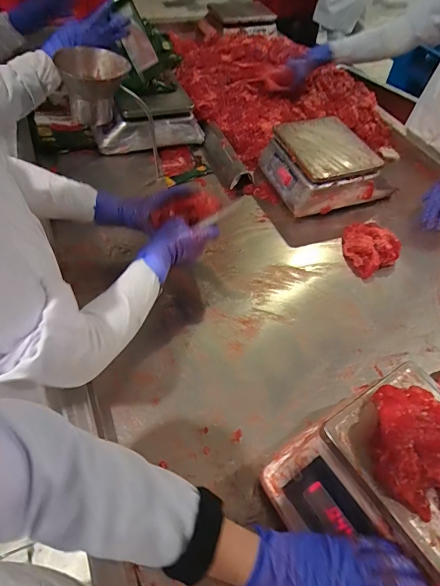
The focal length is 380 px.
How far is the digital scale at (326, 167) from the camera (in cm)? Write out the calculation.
Edge pixels: (270, 185), (380, 155)
Real size ≈ 28.0 cm
Size in the image = √((380 - 270)² + (185 - 155)²) = 114 px
Depth = focal length · real size / size in the image = 380 · 28.0 / 114 = 93.3 cm
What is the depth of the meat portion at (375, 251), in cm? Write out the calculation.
Edge pixels: (342, 248), (401, 248)
Real size ≈ 12.8 cm
Size in the image = 401 - 342 = 59 px
Depth = focal length · real size / size in the image = 380 · 12.8 / 59 = 82.4 cm
